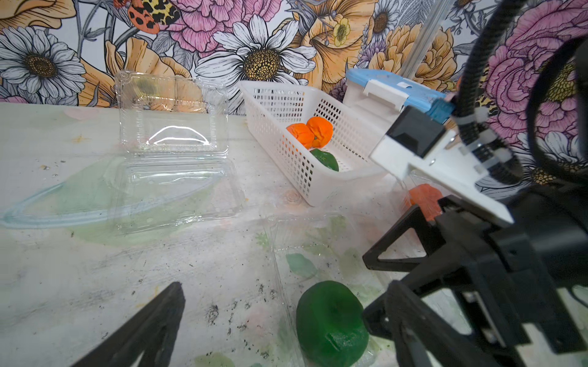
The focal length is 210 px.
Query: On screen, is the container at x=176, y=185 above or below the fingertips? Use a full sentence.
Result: In the picture, the container at x=176, y=185 is above the fingertips.
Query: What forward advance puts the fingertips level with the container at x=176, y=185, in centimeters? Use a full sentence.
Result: Along the gripper's pointing direction, the container at x=176, y=185 lies ahead of the fingertips by 22.3 cm.
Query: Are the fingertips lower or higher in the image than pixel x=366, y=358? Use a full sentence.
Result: In the image, the fingertips appear higher than pixel x=366, y=358.
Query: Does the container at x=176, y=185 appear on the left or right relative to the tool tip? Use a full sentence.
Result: The container at x=176, y=185 is positioned to the gripper's left.
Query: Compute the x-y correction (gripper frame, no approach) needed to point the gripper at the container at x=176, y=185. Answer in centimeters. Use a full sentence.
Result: The in-plane displacement from the gripper axis to the container at x=176, y=185 amounts to 17.5 cm to the left and 6.9 cm down.
